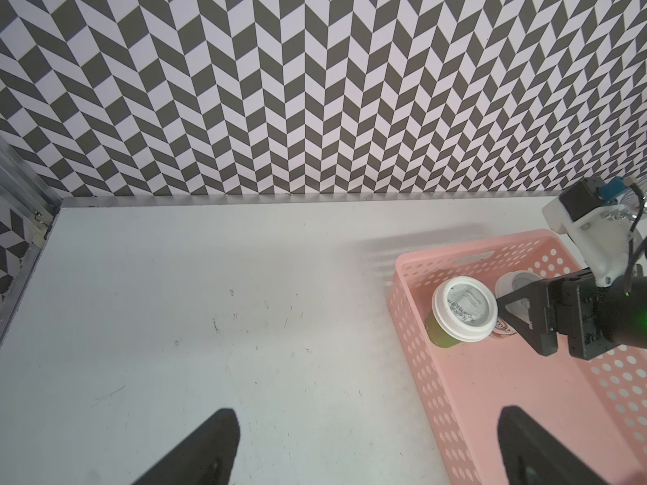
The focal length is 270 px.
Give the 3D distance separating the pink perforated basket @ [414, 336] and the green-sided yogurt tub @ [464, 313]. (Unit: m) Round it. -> Around 0.06 metres.
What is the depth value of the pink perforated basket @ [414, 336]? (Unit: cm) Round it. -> Maybe 29 centimetres.
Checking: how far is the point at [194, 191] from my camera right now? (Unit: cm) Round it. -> 46 centimetres, roughly.
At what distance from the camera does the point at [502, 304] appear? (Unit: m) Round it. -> Depth: 0.30 metres.
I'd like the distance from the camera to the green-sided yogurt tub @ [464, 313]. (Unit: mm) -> Estimated at 288 millimetres.
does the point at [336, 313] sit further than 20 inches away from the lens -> No
